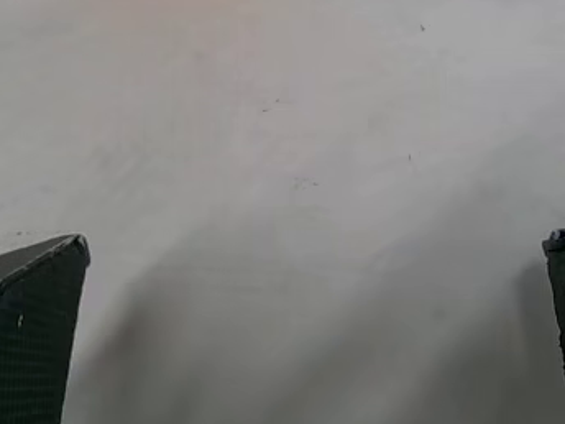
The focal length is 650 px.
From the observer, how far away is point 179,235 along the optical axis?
0.125 meters

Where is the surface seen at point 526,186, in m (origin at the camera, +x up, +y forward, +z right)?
(0.005, 0.125, 0.046)

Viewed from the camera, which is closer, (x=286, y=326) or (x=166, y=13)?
(x=286, y=326)

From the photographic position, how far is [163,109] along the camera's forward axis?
14.6 centimetres

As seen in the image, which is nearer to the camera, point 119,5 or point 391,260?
point 391,260

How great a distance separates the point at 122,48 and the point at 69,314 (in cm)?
9.3

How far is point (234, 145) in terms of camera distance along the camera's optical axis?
0.452ft

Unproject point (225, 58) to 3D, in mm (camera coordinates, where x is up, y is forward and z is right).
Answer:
(37, 155, -14)

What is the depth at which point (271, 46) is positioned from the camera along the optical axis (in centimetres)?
15.6

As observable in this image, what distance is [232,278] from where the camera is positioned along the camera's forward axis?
0.118 metres

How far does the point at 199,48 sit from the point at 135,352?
0.080 metres

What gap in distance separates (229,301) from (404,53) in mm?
73

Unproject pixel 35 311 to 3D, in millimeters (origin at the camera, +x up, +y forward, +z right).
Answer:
(-12, 79, -30)

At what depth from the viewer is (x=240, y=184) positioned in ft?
0.431

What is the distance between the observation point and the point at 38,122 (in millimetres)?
148

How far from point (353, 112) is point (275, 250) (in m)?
0.038

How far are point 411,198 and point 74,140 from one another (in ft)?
0.244

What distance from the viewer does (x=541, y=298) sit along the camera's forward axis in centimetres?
11.1

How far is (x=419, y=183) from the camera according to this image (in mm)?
128

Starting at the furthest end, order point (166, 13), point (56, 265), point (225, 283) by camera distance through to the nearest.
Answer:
point (166, 13) > point (225, 283) > point (56, 265)

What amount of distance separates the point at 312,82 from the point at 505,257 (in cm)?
5.8

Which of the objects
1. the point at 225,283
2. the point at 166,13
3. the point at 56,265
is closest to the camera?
the point at 56,265

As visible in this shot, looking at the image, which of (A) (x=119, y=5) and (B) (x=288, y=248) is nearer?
(B) (x=288, y=248)
